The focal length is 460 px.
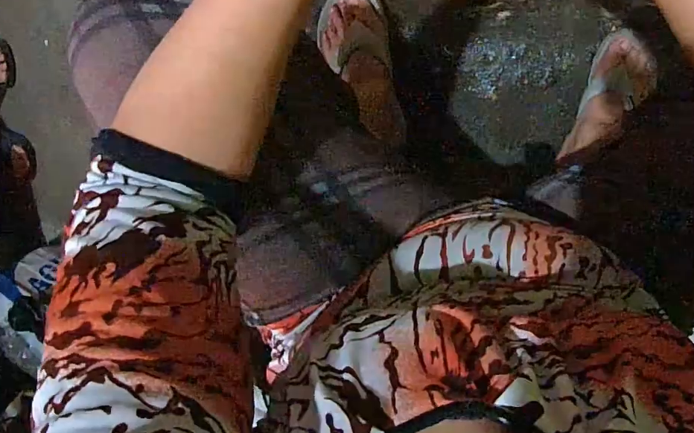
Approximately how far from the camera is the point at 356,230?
38.8 cm

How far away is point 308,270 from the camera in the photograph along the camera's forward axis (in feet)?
1.26

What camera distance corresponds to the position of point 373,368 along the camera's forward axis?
0.726 ft

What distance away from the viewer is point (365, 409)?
20.2cm

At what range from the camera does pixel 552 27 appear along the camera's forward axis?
1.903 ft

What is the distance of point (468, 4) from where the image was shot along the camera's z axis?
0.62 metres
